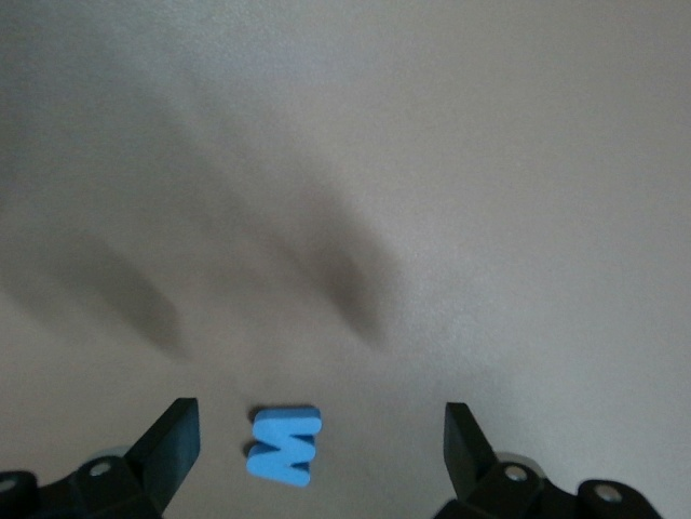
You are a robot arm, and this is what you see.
Measured across, the blue zigzag letter comes to 3 centimetres.
